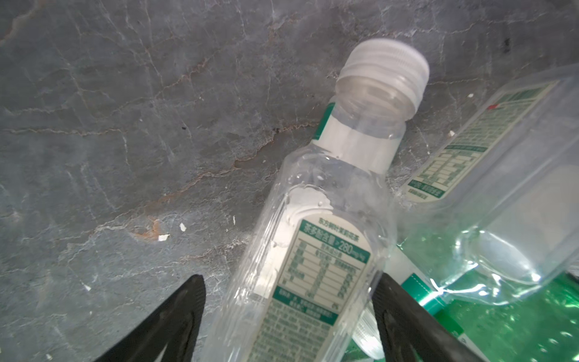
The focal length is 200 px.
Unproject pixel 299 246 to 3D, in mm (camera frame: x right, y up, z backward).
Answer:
(4, -27, -77)

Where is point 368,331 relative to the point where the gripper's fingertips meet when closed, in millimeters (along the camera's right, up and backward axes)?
(43, -29, -14)

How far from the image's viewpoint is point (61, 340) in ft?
0.440

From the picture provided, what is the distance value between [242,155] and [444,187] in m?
0.114

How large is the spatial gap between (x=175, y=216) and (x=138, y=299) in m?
0.059

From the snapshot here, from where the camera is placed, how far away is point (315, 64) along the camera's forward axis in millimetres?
128

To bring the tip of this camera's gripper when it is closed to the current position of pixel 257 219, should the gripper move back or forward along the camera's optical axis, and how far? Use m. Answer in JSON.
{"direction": "forward", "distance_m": 0.041}

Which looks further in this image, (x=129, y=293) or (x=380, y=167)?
(x=129, y=293)

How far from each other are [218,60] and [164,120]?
0.048m

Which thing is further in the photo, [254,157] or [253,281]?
[254,157]

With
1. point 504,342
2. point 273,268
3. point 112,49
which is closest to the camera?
point 273,268

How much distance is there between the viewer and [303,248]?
7.7 centimetres

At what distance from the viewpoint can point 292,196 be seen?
3.25 inches

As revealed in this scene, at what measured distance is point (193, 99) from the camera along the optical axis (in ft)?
0.411

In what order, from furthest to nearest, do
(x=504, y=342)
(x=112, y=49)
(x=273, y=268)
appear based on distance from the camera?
(x=112, y=49) → (x=504, y=342) → (x=273, y=268)

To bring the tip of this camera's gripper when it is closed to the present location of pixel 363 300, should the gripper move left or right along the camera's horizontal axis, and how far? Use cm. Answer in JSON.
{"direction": "right", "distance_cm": 3.1}

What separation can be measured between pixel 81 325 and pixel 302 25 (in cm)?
23.1

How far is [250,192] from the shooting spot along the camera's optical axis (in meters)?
0.133

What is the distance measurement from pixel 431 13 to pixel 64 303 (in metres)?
0.296

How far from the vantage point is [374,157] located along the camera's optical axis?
9.6 centimetres

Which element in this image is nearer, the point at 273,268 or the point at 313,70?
the point at 273,268

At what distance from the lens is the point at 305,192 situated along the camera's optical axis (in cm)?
8.2

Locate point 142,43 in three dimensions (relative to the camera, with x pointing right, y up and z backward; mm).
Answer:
(-88, 71, -120)

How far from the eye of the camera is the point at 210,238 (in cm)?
13.4

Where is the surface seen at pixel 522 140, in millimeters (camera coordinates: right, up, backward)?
(102, 12, -88)

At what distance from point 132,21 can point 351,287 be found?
0.576 feet

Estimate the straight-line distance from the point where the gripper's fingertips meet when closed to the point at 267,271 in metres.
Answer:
0.021
